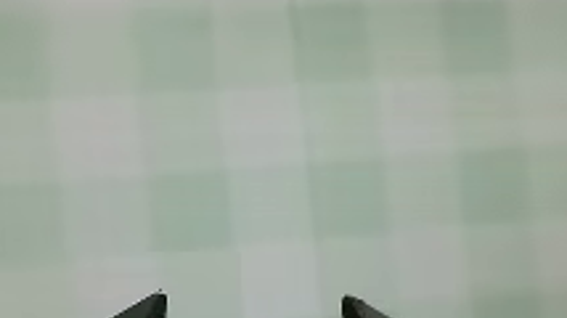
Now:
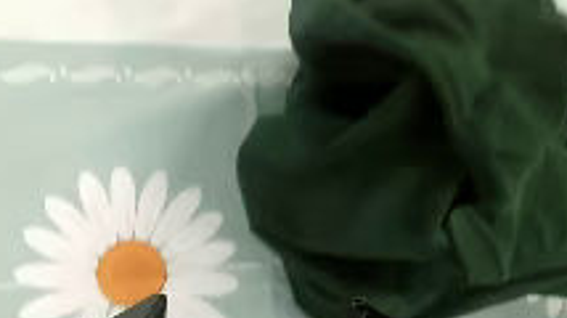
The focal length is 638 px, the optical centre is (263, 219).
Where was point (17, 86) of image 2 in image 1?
out of view
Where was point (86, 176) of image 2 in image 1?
out of view
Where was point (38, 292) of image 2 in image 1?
out of view
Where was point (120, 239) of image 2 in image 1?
out of view
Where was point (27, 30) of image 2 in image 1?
out of view
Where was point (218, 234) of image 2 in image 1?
out of view
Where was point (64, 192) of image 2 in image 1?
out of view
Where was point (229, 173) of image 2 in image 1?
out of view
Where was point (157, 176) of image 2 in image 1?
out of view
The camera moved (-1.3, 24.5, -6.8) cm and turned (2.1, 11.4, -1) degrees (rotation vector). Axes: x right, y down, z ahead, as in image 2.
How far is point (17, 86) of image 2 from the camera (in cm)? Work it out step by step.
Match in image 1: out of view, so can't triangulate
Depth by eye ≈ 33.4 cm
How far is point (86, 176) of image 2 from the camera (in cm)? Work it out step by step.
Match in image 1: out of view, so can't triangulate
Depth by eye ≈ 34.3 cm
